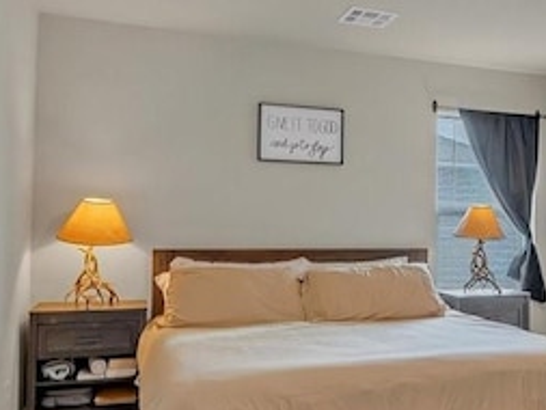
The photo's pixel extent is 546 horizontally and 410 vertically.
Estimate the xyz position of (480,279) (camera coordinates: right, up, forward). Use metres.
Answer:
(1.64, -0.60, 5.39)

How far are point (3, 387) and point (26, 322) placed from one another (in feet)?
2.59

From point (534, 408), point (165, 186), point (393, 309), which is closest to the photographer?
point (534, 408)

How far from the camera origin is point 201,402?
2827 millimetres

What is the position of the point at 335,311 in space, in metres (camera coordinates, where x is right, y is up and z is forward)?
(0.38, -0.64, 4.22)

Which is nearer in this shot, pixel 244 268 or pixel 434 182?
pixel 244 268

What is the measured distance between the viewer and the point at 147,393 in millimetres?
3369

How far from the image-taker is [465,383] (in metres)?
3.02

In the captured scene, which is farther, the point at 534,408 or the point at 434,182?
the point at 434,182

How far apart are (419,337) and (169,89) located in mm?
2541

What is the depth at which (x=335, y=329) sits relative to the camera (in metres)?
3.91

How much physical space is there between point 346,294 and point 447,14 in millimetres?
1825

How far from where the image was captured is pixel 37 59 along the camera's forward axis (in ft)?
16.1

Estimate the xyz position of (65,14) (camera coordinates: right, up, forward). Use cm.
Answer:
(-125, 121, 489)

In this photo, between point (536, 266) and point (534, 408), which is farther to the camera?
point (536, 266)

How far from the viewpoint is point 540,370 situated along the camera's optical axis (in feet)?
10.2

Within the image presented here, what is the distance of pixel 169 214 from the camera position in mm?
5058

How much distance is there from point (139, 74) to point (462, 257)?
2786 mm

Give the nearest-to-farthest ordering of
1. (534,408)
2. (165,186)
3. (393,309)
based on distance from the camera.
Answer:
(534,408)
(393,309)
(165,186)

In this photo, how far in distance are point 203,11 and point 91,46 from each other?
859 mm

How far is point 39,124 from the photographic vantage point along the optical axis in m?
4.91

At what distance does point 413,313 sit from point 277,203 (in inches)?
55.6

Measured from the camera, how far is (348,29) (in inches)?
186
